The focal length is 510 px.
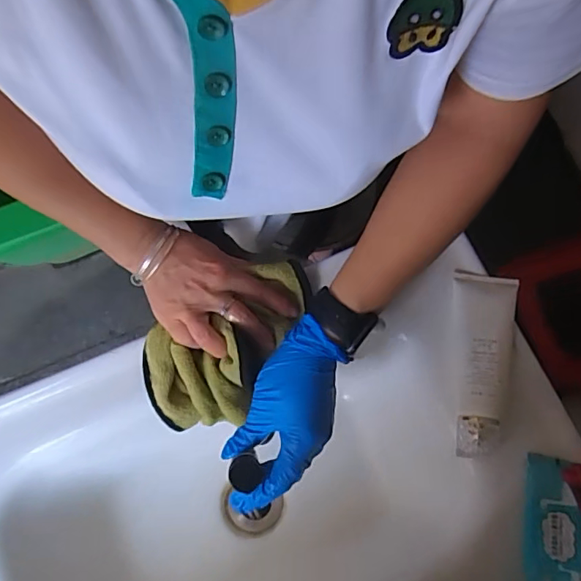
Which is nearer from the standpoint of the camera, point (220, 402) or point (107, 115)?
point (107, 115)

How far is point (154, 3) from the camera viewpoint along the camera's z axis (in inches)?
8.68

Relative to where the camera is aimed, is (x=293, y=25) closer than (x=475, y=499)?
Yes

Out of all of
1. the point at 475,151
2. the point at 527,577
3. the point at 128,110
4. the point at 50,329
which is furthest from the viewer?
the point at 50,329

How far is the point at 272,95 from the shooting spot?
0.263m

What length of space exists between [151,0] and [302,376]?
26.3 cm

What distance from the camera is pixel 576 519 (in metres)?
0.420

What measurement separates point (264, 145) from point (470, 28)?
11.9cm

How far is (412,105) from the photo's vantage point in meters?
0.286

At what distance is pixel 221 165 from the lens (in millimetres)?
295

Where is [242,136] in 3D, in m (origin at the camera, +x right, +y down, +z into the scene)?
(-0.027, -0.086, 0.283)

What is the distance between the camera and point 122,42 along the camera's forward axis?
23.0 centimetres

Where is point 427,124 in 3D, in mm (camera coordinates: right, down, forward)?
(81, -98, 297)

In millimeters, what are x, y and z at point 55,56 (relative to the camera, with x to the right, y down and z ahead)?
(-109, -109, 237)

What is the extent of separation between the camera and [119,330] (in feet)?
4.276

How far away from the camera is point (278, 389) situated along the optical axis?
38.2 cm

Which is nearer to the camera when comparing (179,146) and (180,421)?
(179,146)

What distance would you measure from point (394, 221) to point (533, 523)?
0.288m

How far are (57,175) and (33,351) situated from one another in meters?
1.029

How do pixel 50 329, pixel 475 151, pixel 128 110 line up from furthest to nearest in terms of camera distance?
pixel 50 329, pixel 475 151, pixel 128 110

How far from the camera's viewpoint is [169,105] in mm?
261

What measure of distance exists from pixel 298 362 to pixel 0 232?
2.516ft

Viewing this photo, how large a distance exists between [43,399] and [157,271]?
0.157m
